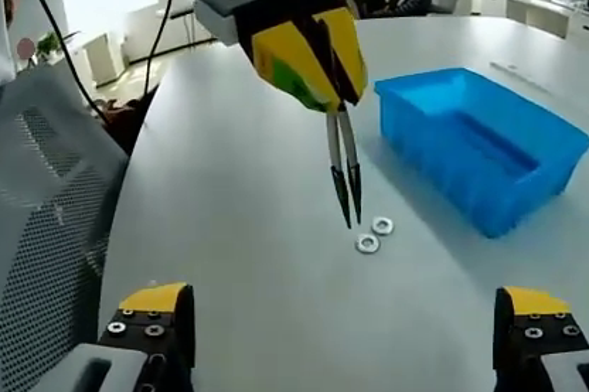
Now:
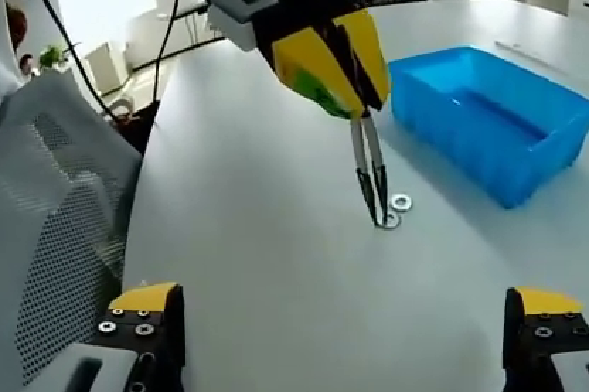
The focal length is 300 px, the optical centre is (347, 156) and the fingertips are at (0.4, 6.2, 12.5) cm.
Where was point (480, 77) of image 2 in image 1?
[472, 100]
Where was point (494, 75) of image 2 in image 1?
[487, 99]
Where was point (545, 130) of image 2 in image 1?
[536, 158]
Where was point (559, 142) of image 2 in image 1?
[549, 170]
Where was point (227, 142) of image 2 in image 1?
[215, 145]
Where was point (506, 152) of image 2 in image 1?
[493, 179]
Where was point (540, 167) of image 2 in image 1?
[527, 196]
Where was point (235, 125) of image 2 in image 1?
[224, 128]
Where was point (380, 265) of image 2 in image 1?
[359, 285]
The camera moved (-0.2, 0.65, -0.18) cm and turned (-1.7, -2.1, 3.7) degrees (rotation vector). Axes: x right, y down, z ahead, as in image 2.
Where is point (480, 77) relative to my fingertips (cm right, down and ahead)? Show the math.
Match in image 1: (472, 100)
Lens distortion: too large to triangulate
Depth by eye: about 29.5 cm
Right of the camera: about 14.5 cm
Down from the camera: about -8.6 cm
From the fingertips = (right, down, depth) - fingertips = (14.5, -8.6, 29.5) - (0.4, 6.2, 12.5) = (14.1, -14.8, 17.0) cm
Between the fingers? no
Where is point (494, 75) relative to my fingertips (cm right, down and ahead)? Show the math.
Match in image 1: (487, 99)
Lens distortion: too large to triangulate
Depth by eye: about 27.7 cm
Right of the camera: about 15.3 cm
Down from the camera: about -8.4 cm
From the fingertips = (right, down, depth) - fingertips = (15.3, -8.4, 27.7) - (0.4, 6.2, 12.5) = (14.9, -14.6, 15.2) cm
Between the fingers? no
